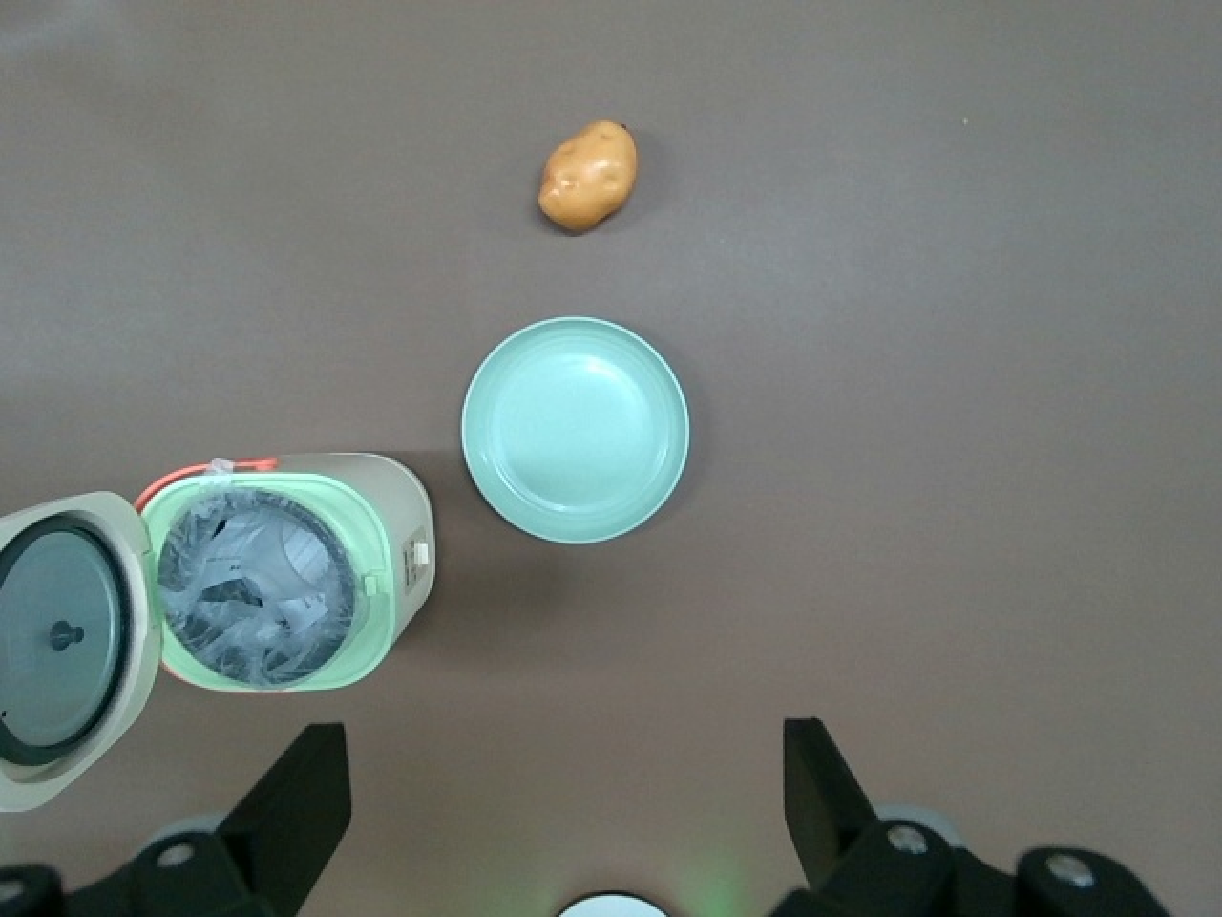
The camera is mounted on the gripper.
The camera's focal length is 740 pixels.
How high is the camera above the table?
The lens's height over the table is 66.0 centimetres.
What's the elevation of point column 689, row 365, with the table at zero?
Point column 689, row 365 is 0.0 centimetres above the table.
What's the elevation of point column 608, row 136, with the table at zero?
Point column 608, row 136 is 4.1 centimetres above the table.
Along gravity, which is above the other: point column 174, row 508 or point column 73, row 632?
Of point column 174, row 508 and point column 73, row 632, point column 73, row 632 is higher.
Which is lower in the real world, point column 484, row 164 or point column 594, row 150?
Of point column 484, row 164 and point column 594, row 150, point column 484, row 164 is lower.
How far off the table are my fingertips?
The fingertips are 51.5 centimetres off the table.
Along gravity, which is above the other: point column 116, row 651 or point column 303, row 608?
Of point column 116, row 651 and point column 303, row 608, point column 116, row 651 is higher.
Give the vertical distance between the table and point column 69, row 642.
Point column 69, row 642 is 24.4 centimetres above the table.
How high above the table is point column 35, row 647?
Relative to the table, the height of point column 35, row 647 is 26.4 centimetres.
